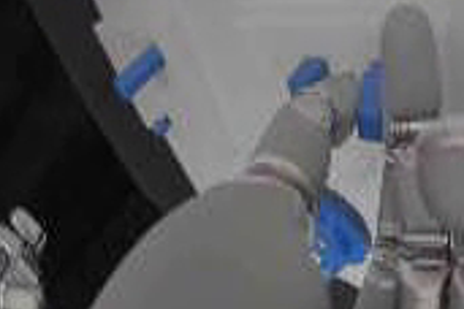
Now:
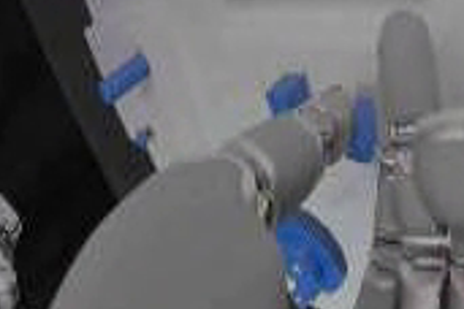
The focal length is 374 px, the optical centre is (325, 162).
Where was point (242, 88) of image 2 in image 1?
[262, 75]
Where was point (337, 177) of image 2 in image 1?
[354, 154]
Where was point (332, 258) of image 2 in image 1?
[357, 232]
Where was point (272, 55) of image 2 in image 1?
[291, 41]
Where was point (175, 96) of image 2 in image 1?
[192, 86]
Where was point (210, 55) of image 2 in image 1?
[225, 43]
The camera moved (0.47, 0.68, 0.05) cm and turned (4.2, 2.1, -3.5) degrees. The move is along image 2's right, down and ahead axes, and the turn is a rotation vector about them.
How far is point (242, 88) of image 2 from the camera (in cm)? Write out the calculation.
Match in image 1: (262, 75)
Lens distortion: too large to triangulate
Estimated depth ≈ 21.7 cm
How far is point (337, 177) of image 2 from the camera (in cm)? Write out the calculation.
Match in image 1: (354, 154)
Lens distortion: small
Corrected for the turn = (354, 154) rotated by (-4.2, -2.1, 3.5) degrees = (340, 183)
Shift in y = 183 − 177 = 6 px, too small to triangulate
Estimated depth ≈ 21.5 cm
